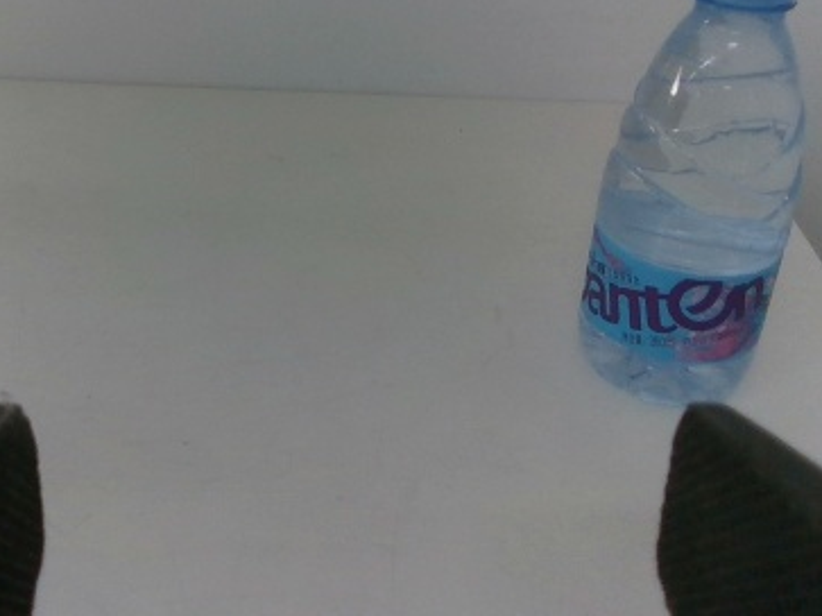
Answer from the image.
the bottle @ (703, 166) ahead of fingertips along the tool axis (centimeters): 23.1
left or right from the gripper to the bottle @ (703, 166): right
